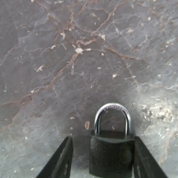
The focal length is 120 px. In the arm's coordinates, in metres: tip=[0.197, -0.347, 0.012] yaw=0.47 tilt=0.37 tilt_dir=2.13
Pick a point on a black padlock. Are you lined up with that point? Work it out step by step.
Black padlock: pixel (110, 156)
Where the gripper would land: (99, 145)
Gap right in the picture ~ 0.007 m
Gap up in the picture ~ 0.000 m
Picture right, in the arm's axes = (cos(yaw), sin(yaw)) = (cos(0.47), sin(0.47)) = (0.892, 0.453)
Picture up, in the arm's axes = (-sin(yaw), cos(yaw)) = (-0.453, 0.892)
Move = gap right * picture right + gap up * picture up = 0.007 * (0.892, 0.453) + 0.000 * (-0.453, 0.892) = (0.006, 0.003) m
New position = tip + move = (0.197, -0.347) + (0.006, 0.003) = (0.203, -0.344) m
Length of the move = sqrt(0.006**2 + 0.003**2) = 0.007 m
Lined up (within 0.02 m)? 0.007 < 0.02, so yes
